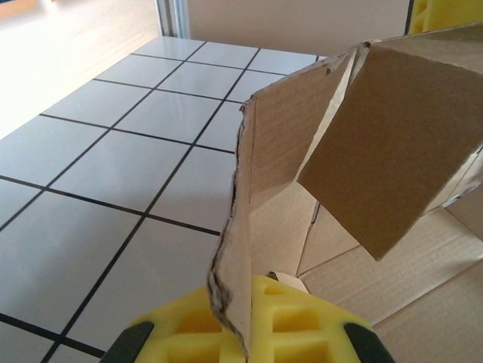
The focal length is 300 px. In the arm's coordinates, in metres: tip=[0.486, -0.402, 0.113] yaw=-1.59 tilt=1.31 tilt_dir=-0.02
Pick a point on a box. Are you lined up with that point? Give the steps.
Box: at (358, 173)
Going straight down, the gripper lands: below the picture
Offset right in the picture ≈ 0.041 m
Offset up in the picture ≈ 0.037 m
Picture right, in the arm's axes = (cos(yaw), sin(yaw)) = (cos(-1.59), sin(-1.59)) = (-0.019, -1.000)
Picture up, in the arm's axes = (-sin(yaw), cos(yaw)) = (1.000, -0.019)
Move = offset right * picture right + offset up * picture up = 0.041 * (-0.019, -1.000) + 0.037 * (1.000, -0.019) = (0.036, -0.042) m
Goal = tip + move = (0.486, -0.402) + (0.036, -0.042) = (0.522, -0.444) m
Distance to move = sqrt(0.036^2 + (-0.042)^2) = 0.055 m
Lined up (within 0.02 m)? 0.055 >= 0.02, so no
